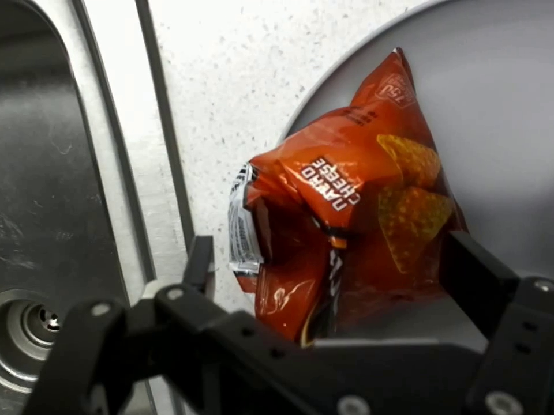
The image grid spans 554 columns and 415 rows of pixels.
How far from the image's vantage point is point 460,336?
10.21 inches

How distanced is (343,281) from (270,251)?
32mm

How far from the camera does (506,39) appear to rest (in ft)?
0.740

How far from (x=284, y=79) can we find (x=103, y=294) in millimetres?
263

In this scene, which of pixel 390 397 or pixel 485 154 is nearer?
pixel 390 397

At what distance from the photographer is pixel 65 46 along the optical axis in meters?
0.232

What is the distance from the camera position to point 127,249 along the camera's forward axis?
254 millimetres

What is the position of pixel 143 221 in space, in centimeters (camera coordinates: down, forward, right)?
(0.9, 25.0, -8.1)

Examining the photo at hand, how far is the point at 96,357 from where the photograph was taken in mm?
89

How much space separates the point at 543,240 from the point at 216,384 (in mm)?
222

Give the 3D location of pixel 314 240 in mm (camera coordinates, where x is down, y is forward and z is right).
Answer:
(13, 171, 15)

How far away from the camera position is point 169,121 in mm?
238

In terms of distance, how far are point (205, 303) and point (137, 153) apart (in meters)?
0.154

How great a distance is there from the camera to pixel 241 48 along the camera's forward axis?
0.230 m

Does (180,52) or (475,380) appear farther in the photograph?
(180,52)

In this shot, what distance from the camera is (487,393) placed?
0.076 metres

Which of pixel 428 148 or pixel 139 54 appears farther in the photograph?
pixel 139 54
